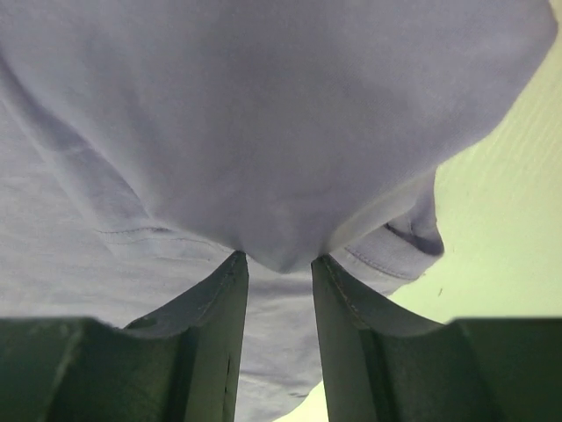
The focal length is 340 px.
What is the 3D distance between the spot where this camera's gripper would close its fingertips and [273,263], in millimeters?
20

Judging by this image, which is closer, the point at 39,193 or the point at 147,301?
the point at 39,193

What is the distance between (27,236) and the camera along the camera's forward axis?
0.167 meters

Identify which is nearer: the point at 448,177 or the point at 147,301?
the point at 448,177

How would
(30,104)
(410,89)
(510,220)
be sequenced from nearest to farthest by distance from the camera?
(410,89)
(30,104)
(510,220)

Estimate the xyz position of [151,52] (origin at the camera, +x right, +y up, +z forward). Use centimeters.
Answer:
(-5.0, 6.2, 13.0)

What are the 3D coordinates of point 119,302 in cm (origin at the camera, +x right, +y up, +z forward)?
(-9.2, -4.9, 19.3)

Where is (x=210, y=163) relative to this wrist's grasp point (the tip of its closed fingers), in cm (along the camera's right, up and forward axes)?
(-3.1, 4.1, 0.6)

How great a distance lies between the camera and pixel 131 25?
0.403ft

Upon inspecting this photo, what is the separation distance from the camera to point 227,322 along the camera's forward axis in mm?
96

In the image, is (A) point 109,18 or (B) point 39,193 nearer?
(A) point 109,18

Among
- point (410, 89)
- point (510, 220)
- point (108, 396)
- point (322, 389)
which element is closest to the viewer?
point (108, 396)

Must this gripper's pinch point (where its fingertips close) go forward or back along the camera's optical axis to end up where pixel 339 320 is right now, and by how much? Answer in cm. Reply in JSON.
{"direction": "back", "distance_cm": 6.8}

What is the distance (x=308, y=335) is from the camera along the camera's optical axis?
0.720 ft

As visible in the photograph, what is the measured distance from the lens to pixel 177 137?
14.9cm

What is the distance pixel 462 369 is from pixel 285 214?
12.7 cm

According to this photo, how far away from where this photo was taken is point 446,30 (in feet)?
0.324

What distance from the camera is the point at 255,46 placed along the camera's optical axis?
13.0 centimetres

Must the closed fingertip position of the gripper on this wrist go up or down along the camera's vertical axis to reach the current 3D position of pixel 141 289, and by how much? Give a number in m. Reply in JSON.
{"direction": "down", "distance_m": 0.023}

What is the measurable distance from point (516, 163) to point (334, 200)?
102mm

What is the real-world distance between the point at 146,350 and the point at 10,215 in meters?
0.162

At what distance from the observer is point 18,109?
13.5cm

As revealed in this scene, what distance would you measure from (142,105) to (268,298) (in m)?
0.122

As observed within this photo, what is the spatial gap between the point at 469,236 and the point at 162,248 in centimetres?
16.9

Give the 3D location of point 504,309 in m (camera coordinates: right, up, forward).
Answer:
(0.148, -0.062, 0.226)

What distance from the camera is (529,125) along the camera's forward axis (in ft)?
0.533

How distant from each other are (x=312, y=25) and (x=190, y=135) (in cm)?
6.7
